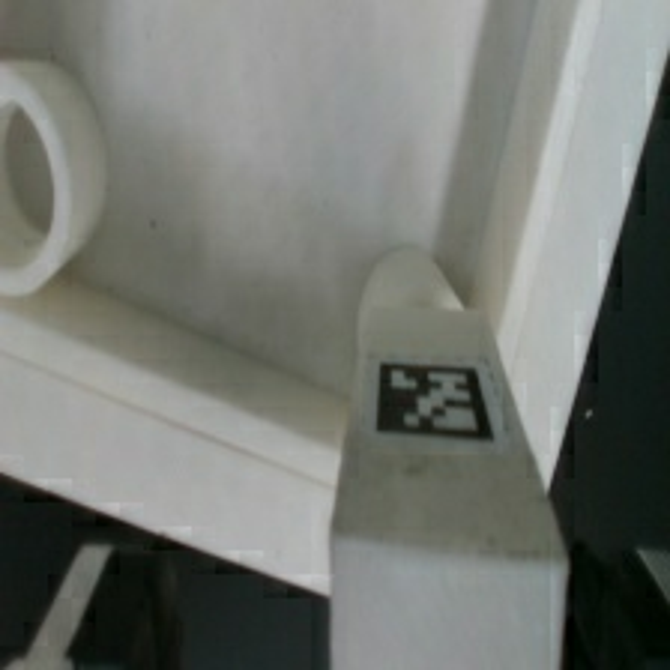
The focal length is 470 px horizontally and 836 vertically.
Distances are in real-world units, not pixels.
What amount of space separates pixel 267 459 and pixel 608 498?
13.2cm

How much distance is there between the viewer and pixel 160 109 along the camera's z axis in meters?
0.14

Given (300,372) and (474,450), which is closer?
(474,450)

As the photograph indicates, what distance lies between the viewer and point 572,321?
13.5 cm

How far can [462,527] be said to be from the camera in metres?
0.07

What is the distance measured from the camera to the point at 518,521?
2.68 inches

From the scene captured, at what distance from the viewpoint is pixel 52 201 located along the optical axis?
14.3cm

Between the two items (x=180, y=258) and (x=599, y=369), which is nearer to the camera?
(x=180, y=258)

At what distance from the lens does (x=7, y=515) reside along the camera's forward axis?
0.538ft

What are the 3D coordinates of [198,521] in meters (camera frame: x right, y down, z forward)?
(-0.041, 0.031, 0.137)

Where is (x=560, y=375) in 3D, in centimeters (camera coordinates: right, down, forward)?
(6.4, 0.7, 13.8)

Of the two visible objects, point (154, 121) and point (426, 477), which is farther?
point (154, 121)

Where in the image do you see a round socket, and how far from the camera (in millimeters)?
[31, 174], 141 millimeters

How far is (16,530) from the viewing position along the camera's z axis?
0.17 m

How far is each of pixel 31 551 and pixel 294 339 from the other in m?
0.10

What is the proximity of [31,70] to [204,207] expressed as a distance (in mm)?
48

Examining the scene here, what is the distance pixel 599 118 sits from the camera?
12.5 centimetres

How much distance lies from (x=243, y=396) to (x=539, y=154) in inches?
3.55
